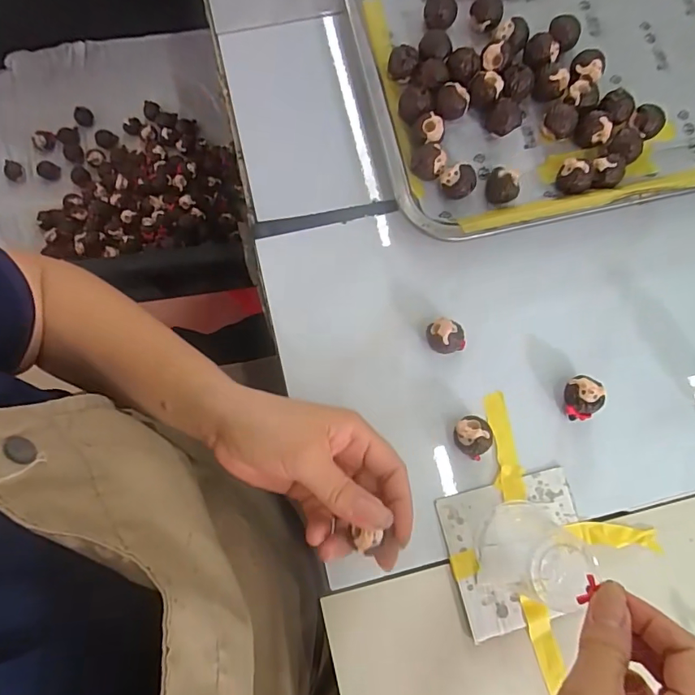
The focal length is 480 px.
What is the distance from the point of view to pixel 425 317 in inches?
13.71

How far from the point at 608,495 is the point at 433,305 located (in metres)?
0.177

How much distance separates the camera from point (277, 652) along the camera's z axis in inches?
12.98

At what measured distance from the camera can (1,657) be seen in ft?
0.572

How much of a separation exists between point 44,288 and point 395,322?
0.809ft

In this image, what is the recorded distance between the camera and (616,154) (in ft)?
1.161

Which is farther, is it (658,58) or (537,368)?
(658,58)

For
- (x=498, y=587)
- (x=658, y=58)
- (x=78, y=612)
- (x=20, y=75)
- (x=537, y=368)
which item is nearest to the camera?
(x=78, y=612)

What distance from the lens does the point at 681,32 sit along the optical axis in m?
0.404

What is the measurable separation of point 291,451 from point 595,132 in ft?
1.062

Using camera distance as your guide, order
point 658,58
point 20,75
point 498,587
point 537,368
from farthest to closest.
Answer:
point 20,75, point 658,58, point 537,368, point 498,587

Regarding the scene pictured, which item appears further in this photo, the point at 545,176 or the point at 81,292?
the point at 545,176

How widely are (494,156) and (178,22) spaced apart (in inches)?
21.23

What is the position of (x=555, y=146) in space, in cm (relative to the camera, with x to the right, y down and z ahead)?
(16.3, -15.7, 37.4)

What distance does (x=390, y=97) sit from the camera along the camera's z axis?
0.384 metres

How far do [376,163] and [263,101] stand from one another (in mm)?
133

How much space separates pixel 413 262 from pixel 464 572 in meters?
0.215

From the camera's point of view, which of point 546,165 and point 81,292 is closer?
point 81,292

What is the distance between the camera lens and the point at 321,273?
0.359m

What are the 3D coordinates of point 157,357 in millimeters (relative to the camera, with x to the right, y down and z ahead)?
(-119, 6, 301)

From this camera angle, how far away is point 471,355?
344 mm

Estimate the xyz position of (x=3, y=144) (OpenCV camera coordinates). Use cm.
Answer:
(-50.1, -29.5, 69.8)

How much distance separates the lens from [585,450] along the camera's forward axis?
1.098 ft
